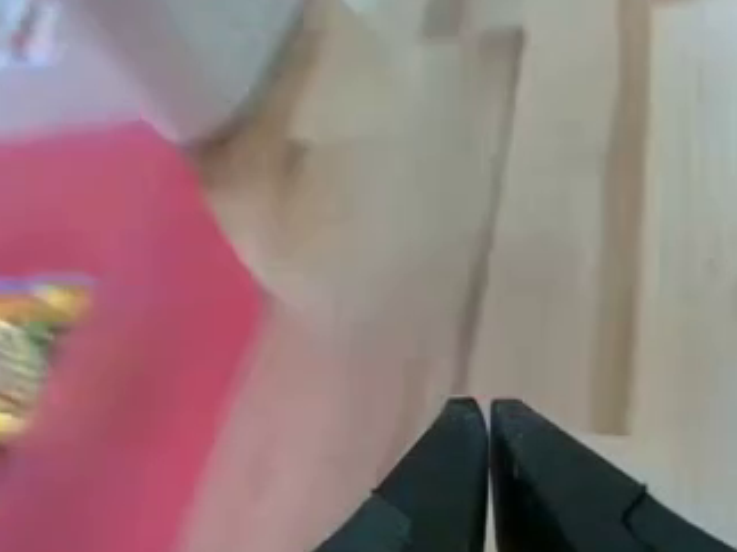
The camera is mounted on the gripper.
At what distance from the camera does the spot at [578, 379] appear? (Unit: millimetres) Roughly 184 mm from the viewpoint.
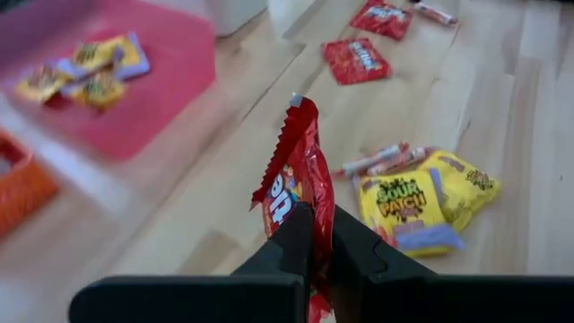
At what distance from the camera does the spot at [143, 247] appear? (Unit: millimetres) Roughly 254 mm from the viewpoint.
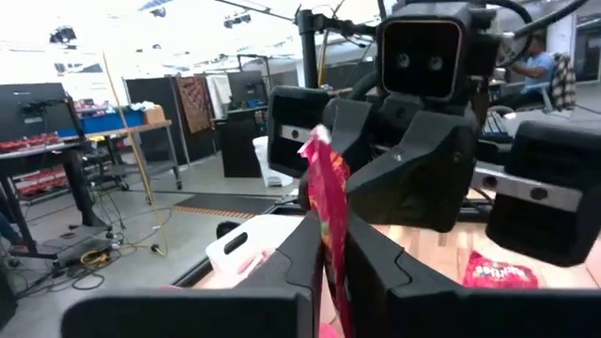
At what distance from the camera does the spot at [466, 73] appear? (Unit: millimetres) Roughly 166 mm from the viewpoint.
